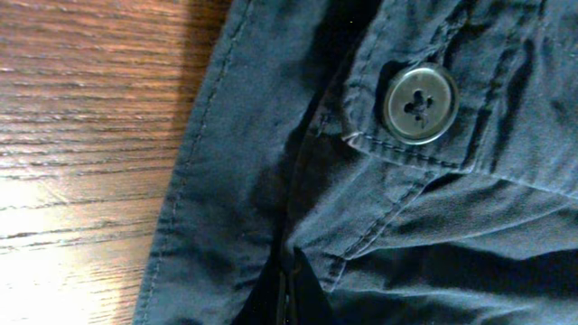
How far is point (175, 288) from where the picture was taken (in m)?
0.107

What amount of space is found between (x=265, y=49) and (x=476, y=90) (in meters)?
0.081

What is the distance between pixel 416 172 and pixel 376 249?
0.134 feet

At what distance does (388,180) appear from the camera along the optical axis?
11.2 centimetres

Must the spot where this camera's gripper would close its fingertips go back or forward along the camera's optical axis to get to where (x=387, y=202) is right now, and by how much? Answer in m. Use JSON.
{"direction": "forward", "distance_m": 0.021}

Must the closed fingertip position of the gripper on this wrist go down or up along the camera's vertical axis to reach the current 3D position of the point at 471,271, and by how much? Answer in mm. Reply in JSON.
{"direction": "down", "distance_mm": 24}

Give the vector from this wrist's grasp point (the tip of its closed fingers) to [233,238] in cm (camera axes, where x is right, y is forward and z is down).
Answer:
(-2.0, 1.3, -0.6)

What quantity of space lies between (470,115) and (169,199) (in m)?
0.113

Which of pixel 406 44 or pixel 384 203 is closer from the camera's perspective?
pixel 406 44

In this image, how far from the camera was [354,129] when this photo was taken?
98mm

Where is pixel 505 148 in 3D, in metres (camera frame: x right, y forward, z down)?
(0.089, 0.119, -0.006)

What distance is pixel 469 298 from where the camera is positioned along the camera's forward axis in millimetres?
160

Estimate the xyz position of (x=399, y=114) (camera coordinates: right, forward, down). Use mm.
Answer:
(37, 99, -17)

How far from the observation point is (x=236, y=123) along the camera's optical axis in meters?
0.090

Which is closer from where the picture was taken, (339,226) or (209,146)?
(209,146)

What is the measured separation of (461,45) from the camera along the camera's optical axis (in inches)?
3.90

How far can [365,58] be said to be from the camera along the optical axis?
88 millimetres

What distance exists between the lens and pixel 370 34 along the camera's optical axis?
3.35 inches

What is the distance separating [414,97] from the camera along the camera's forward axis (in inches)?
3.91

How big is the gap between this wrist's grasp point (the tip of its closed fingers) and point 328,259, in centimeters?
3.4

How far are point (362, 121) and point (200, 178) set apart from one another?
5.7 centimetres

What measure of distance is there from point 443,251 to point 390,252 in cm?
3.3

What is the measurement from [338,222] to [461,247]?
0.082 metres

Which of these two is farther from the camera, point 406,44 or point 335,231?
point 335,231

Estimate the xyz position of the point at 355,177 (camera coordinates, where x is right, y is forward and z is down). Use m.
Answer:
(0.024, 0.107, 0.005)
